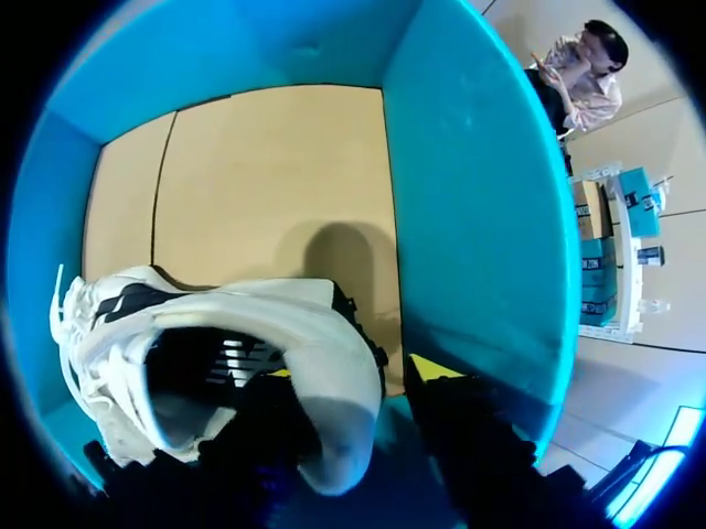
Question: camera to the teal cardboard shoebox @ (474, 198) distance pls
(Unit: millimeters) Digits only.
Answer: 86

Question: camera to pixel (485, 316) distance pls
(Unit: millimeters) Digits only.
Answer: 85

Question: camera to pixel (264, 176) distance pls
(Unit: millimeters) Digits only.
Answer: 154

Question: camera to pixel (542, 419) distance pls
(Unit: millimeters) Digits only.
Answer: 50

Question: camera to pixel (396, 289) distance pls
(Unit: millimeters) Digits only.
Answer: 176

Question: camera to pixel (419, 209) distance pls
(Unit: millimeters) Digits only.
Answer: 137

